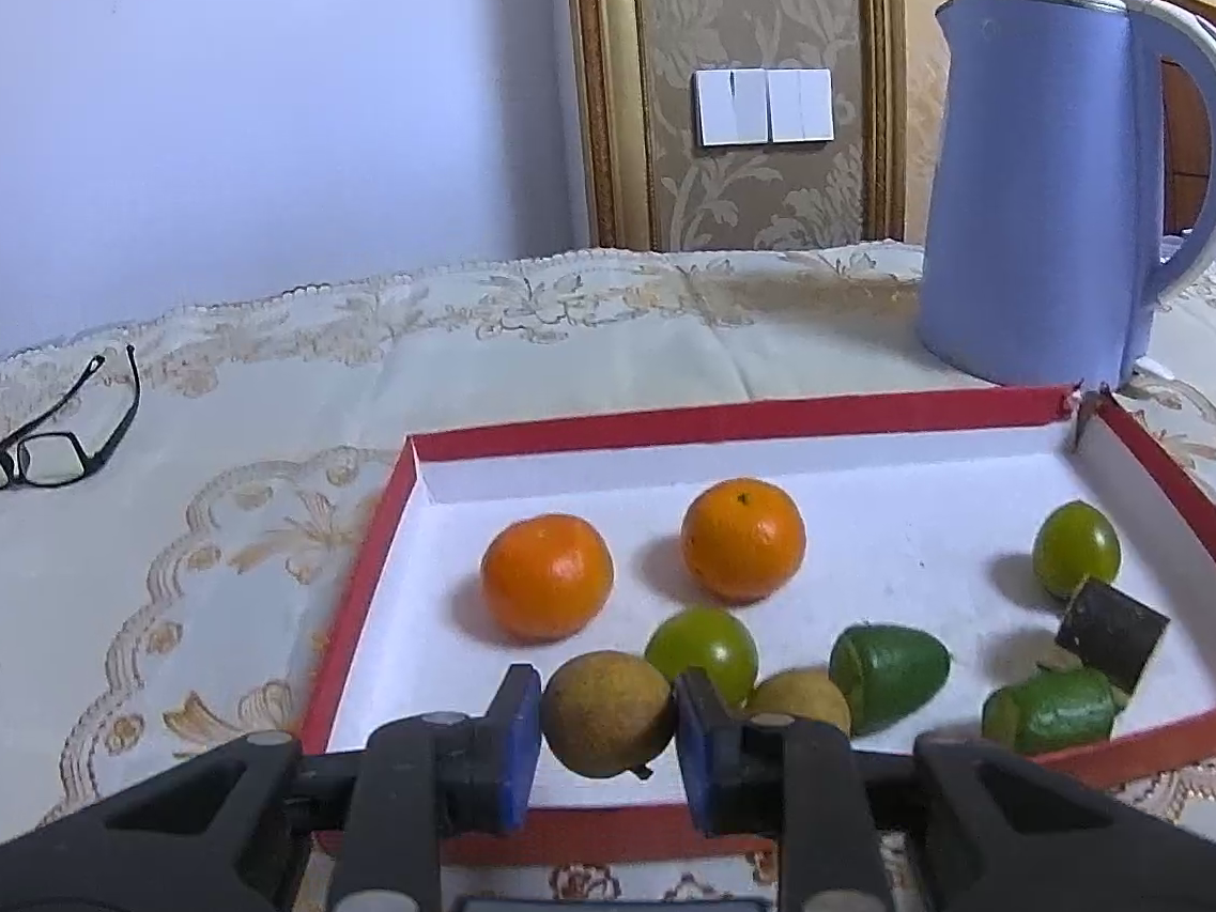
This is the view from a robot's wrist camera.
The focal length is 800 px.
Which way the orange at (548, 572) moves to reach the blue kettle, left or right in the image: right.
Toward the red-rimmed white tray at (922, 495), the blue kettle must move in the image in this vertical direction: down.
the depth move for the orange at (548, 572) to reach the blue kettle, relative to the camera, is farther
Horizontal move in the image needed to bring the red-rimmed white tray at (922, 495) to the orange at (548, 572): left.
Considering only the image's vertical axis, the way the orange at (548, 572) lies from the blue kettle is down.
